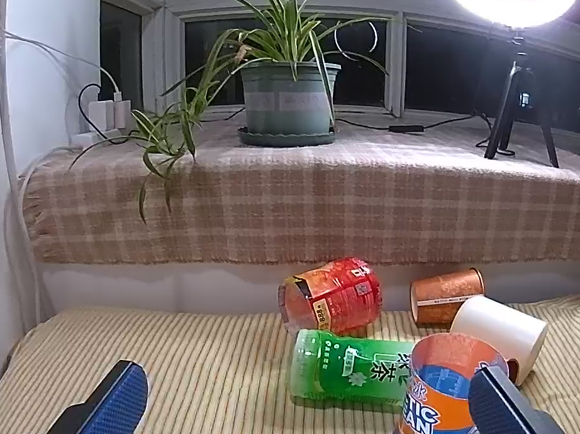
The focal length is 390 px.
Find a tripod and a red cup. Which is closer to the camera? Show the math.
Tripod: pixel (517, 82), depth ≈ 46.0 cm
Red cup: pixel (331, 294), depth ≈ 39.7 cm
Compare the depths: 39.7 < 46.0
Closer: red cup
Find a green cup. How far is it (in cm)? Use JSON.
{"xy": [353, 372], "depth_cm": 32.1}
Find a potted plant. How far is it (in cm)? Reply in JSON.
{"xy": [287, 99], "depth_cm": 48.2}
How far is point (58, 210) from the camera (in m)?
0.431
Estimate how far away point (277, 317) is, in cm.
47.8
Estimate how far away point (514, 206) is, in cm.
45.1
